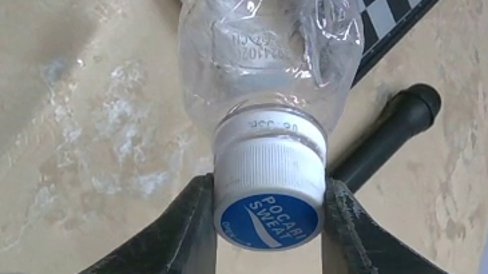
- the round white cap at x=269, y=150_width (metres): 0.028
- 3D distance between the bottle at x=269, y=27 and the round white cap at x=269, y=150 (metres): 0.037
- the round white cap at x=269, y=150 distance to camera (metres): 0.133
- range to the bottle at x=269, y=27 (metres): 0.149
